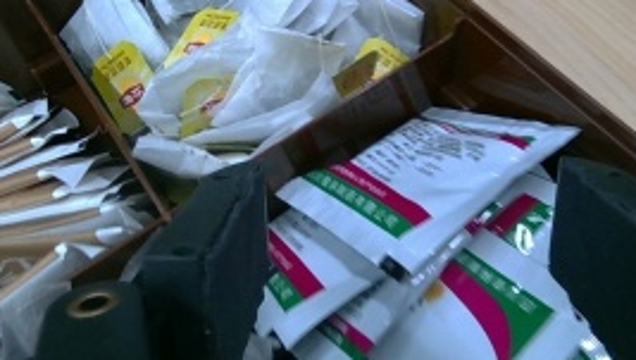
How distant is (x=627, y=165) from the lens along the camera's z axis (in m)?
0.15

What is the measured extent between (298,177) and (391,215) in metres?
0.04

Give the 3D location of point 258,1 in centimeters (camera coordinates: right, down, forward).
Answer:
(-2.3, -7.0, 20.2)

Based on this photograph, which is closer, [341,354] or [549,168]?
[341,354]

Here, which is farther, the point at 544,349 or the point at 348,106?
the point at 348,106

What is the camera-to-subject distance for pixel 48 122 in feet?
0.75

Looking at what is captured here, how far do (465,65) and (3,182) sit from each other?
0.17 metres

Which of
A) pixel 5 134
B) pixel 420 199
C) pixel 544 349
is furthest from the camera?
pixel 5 134

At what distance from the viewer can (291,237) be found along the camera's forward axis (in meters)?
0.18

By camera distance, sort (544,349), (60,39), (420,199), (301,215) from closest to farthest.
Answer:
(544,349), (420,199), (301,215), (60,39)

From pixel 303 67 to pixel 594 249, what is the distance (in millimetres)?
131

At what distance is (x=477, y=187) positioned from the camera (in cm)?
16.0

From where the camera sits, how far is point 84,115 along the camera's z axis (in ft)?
0.77

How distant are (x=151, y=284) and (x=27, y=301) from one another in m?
0.10

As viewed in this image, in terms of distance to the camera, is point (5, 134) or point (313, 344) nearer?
point (313, 344)

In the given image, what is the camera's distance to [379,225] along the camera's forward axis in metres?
0.16

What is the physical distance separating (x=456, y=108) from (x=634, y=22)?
0.409 feet

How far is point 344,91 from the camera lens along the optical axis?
0.19 m

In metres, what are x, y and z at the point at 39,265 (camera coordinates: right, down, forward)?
(-0.080, 0.025, 0.159)

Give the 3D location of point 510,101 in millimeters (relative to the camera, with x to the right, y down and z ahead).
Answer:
(72, -29, 186)

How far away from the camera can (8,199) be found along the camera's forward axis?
18.1cm

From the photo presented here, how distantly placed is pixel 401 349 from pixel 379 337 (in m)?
0.01

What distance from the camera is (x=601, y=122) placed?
0.16m
